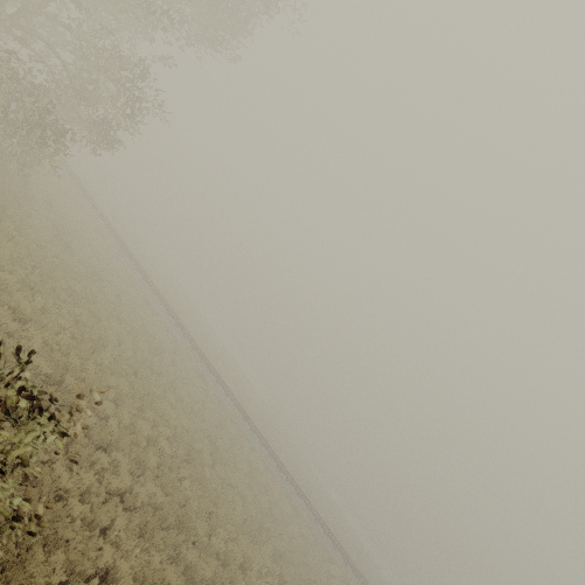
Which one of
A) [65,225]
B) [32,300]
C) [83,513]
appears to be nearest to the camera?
[83,513]

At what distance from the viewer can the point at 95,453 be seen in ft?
28.1

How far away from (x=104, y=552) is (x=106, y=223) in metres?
27.0

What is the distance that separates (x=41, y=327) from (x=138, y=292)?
13.7 m

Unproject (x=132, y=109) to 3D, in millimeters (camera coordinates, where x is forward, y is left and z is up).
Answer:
(16317, 7230, 8231)

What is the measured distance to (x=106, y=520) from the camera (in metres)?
7.78

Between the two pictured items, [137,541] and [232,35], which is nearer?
[137,541]

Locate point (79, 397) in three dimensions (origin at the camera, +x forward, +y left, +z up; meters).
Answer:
(4.55, 2.64, -1.30)

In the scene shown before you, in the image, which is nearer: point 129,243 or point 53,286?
point 53,286

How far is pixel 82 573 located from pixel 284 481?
2172 centimetres

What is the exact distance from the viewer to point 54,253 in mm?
14917

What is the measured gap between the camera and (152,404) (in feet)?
46.6

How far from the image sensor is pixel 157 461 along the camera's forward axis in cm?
1192

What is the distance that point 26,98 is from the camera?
14.6 metres

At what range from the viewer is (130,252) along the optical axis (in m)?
30.6

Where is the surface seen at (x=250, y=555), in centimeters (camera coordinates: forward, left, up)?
(1342, 153, -928)

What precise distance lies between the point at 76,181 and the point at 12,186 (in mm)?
14766

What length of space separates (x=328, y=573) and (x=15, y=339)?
20952 mm

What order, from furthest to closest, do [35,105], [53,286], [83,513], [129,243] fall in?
1. [129,243]
2. [35,105]
3. [53,286]
4. [83,513]

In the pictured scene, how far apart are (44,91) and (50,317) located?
12348mm

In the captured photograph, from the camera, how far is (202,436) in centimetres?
1723

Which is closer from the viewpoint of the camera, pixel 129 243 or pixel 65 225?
pixel 65 225
